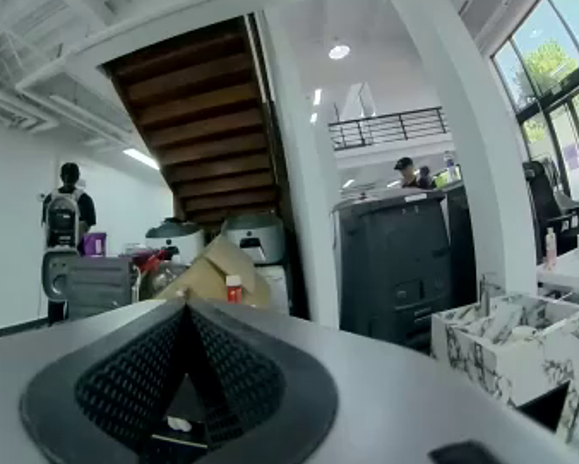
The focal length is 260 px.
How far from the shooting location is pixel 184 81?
5.716ft

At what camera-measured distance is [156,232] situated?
2014 mm

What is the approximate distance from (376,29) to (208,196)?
499.5cm

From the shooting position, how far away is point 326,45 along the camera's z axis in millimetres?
5173

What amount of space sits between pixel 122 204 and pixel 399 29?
647.9 cm

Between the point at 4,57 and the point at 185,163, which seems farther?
the point at 185,163

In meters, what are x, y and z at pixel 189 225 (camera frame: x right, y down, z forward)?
(-0.841, -0.037, 2.125)

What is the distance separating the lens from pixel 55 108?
4.847ft

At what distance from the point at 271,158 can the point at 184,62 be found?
1.300 metres

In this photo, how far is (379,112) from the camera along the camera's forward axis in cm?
716.1

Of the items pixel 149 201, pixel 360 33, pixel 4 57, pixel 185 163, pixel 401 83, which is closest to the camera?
pixel 4 57

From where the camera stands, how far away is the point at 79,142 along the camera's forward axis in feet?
7.980

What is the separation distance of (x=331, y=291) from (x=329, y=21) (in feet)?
17.189

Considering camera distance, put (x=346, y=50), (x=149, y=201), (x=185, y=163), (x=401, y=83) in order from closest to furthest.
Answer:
(x=185, y=163)
(x=149, y=201)
(x=346, y=50)
(x=401, y=83)

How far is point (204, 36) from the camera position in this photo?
4.954 feet

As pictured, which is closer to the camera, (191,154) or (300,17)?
(191,154)

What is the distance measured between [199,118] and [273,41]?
1140 millimetres

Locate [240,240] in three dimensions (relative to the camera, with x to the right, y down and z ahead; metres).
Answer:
(-0.381, 0.075, 2.096)

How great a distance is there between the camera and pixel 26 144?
164.1cm

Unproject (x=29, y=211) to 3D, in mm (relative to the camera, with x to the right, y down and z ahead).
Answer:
(-2603, -56, 1783)

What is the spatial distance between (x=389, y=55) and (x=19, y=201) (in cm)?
763.2

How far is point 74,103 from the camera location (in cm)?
159.0

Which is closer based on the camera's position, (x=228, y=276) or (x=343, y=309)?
(x=228, y=276)
